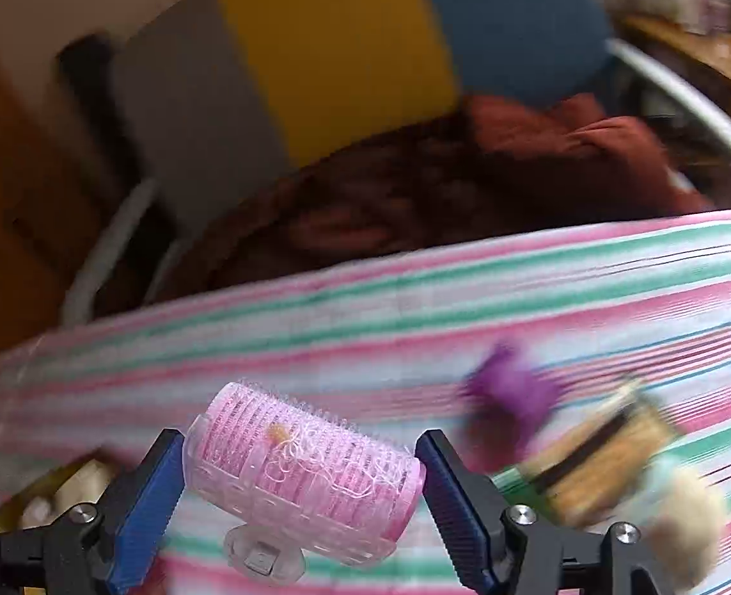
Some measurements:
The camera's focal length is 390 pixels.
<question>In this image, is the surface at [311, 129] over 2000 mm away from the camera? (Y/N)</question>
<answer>N.</answer>
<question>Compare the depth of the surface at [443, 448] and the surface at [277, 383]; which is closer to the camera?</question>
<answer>The surface at [443, 448].</answer>
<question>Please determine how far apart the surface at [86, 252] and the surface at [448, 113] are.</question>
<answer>1216 mm.</answer>
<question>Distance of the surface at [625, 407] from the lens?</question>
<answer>198 mm.</answer>
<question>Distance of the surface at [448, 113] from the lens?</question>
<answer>719 mm.</answer>
